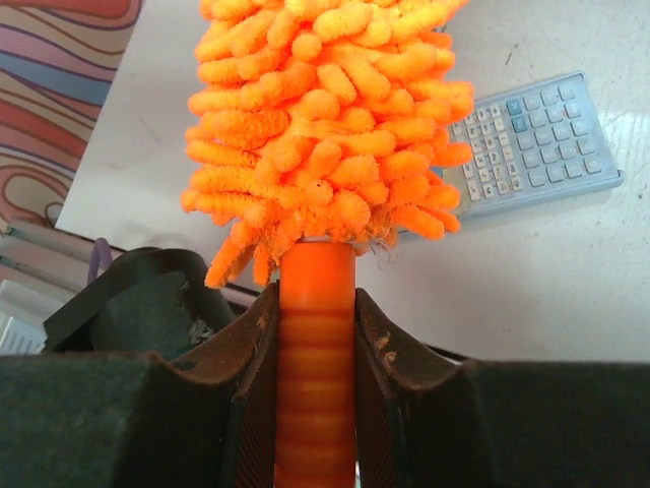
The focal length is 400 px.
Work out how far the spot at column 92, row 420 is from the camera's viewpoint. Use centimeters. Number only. 3.1
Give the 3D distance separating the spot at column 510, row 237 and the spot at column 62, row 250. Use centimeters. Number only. 39.7
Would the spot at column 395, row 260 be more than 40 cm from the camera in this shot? No
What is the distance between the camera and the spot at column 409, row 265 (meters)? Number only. 0.279
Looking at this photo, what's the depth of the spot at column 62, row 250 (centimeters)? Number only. 38.8
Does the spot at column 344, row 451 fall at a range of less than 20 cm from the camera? Yes
